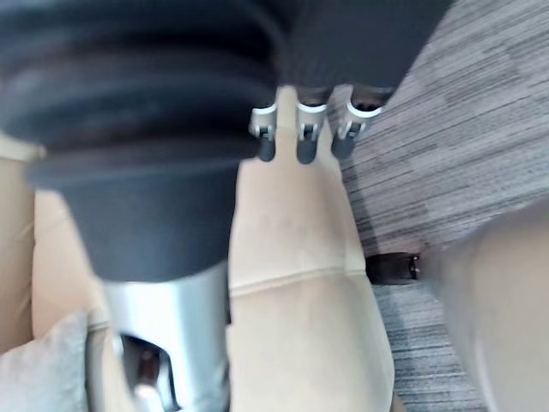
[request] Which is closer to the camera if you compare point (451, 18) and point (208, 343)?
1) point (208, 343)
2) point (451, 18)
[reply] 1) point (208, 343)
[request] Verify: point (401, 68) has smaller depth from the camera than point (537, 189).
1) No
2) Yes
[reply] 2) Yes
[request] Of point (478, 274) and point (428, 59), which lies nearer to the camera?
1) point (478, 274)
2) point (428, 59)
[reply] 1) point (478, 274)
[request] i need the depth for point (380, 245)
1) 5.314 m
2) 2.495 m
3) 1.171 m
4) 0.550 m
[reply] 4) 0.550 m
